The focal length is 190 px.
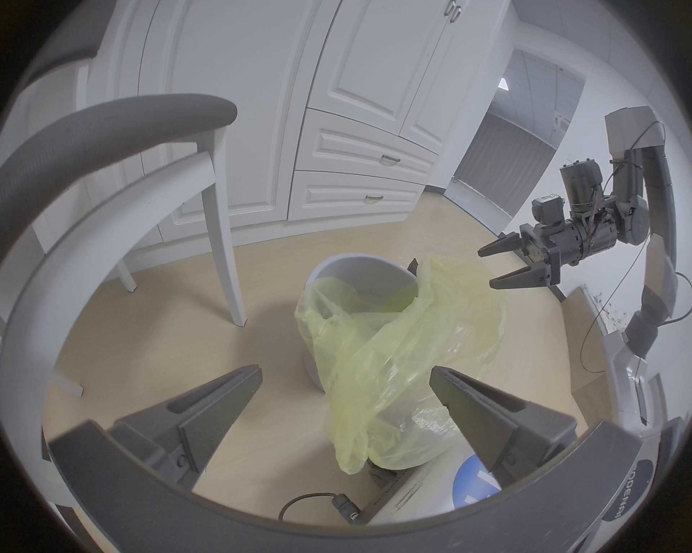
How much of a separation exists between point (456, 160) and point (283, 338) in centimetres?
260.9

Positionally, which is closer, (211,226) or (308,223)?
(211,226)

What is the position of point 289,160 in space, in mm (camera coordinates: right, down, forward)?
(-162, -335, 472)

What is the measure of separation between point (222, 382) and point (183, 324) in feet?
1.512

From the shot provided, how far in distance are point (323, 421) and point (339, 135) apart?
2.467 ft

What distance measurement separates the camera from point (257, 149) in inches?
15.62

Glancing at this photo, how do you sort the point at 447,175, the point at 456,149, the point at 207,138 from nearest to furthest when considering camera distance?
the point at 207,138 < the point at 456,149 < the point at 447,175

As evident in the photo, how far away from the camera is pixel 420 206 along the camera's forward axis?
1487mm

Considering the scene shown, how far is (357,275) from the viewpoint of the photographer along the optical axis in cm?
35.8

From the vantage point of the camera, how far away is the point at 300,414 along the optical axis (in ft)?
1.062

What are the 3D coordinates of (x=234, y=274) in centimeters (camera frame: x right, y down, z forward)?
(-20.0, -0.4, 30.3)

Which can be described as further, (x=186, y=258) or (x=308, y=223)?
(x=308, y=223)

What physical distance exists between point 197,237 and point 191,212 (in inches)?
3.57

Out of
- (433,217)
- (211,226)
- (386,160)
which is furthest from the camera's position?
(433,217)

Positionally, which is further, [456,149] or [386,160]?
[456,149]

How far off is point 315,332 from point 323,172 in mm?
551

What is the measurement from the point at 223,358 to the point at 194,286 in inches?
9.26

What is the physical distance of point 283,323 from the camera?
18.04 inches

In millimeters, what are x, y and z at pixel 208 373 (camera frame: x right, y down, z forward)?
(-296, 207, 317)

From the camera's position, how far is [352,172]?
62.8cm

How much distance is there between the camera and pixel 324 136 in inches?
18.40

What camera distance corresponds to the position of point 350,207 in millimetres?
758

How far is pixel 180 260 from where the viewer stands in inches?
18.58
